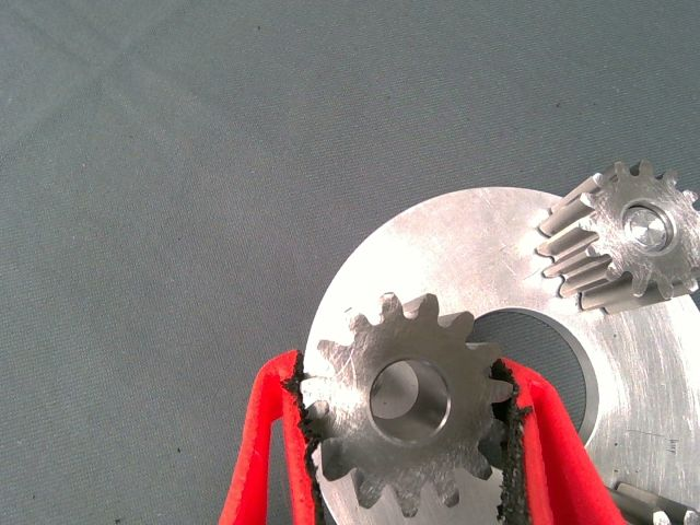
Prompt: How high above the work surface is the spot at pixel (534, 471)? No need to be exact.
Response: 7 centimetres

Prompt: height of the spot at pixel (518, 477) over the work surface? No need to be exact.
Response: 7 centimetres

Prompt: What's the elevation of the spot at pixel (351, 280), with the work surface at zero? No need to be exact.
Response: 2 centimetres

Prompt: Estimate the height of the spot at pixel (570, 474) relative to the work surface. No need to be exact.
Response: 7 centimetres

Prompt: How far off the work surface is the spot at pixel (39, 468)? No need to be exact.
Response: 0 centimetres

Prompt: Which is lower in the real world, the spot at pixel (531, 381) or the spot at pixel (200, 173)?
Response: the spot at pixel (200, 173)

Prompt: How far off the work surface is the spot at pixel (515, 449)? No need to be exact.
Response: 6 centimetres

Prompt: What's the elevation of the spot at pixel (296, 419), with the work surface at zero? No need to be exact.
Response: 6 centimetres

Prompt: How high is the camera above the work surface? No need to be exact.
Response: 14 centimetres

